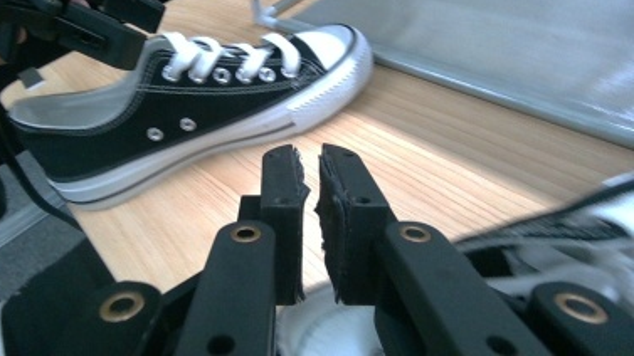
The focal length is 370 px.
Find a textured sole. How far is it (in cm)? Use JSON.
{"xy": [100, 192], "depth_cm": 25.0}
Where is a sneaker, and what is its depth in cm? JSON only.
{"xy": [209, 99], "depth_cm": 23.7}
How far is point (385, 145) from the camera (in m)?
0.249
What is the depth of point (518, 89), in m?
0.256
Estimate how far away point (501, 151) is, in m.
0.228
